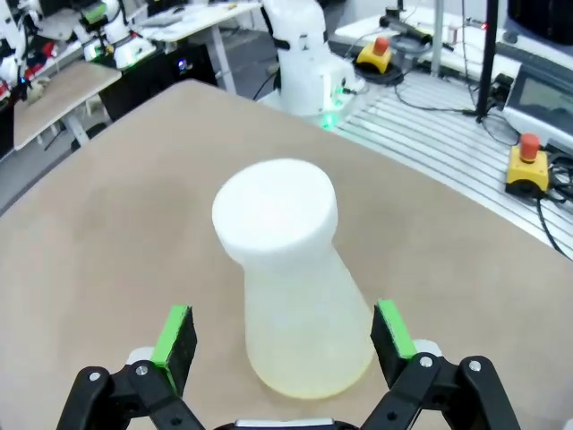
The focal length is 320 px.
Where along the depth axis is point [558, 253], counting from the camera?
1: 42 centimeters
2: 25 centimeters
2
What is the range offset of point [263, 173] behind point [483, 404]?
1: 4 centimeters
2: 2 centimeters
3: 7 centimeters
3
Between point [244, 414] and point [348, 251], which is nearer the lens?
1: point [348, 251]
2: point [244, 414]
2
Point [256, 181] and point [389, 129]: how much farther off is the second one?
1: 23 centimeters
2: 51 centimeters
2
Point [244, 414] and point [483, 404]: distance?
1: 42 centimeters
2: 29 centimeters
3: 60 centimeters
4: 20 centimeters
4
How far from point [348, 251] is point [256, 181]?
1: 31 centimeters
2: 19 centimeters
2
